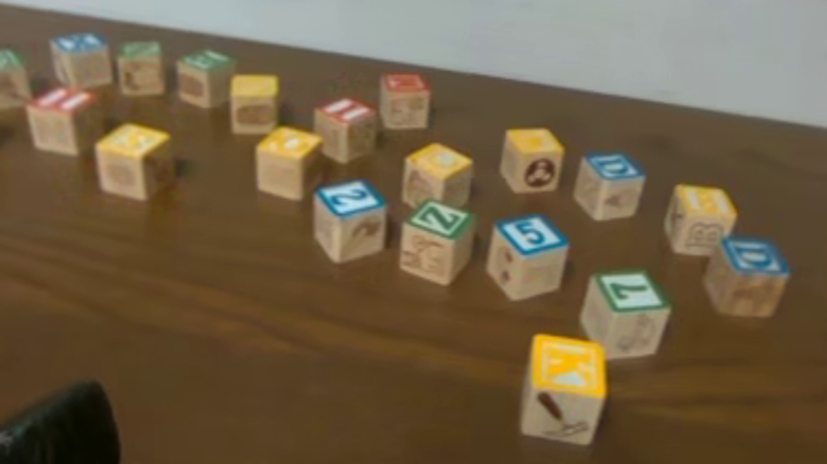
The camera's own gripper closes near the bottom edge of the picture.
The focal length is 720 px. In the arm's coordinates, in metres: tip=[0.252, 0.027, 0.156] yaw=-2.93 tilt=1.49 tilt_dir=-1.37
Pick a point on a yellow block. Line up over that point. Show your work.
Yellow block: pixel (566, 359)
Where the gripper would land: below the picture
Gap right in the picture ≈ 0.053 m
Gap up in the picture ≈ 0.157 m
Picture right, in the arm's axes = (cos(yaw), sin(yaw)) = (cos(-2.93), sin(-2.93)) = (-0.978, -0.210)
Picture up, in the arm's axes = (-sin(yaw), cos(yaw)) = (0.210, -0.978)
Move = gap right × picture right + gap up × picture up = 0.053 × (-0.978, -0.210) + 0.157 × (0.210, -0.978) = (-0.019, -0.165) m
Target = tip + move = (0.252, 0.027) + (-0.019, -0.165) = (0.233, -0.138) m
Distance to move = √((-0.019)² + (-0.165)²) = 0.166 m
Lined up before moving (within 0.02 m)? 0.166 ≥ 0.02, so no
